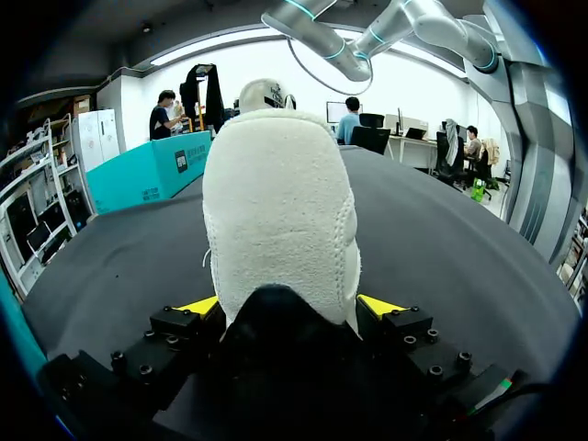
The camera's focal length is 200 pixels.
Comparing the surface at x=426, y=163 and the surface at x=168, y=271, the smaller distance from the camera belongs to the surface at x=168, y=271.
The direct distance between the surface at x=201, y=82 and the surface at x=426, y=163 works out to 430.2 centimetres.
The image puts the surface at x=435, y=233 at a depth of 19.3 centimetres.
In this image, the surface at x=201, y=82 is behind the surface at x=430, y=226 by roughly 151.4 centimetres.
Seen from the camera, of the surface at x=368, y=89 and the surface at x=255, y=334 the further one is the surface at x=368, y=89.
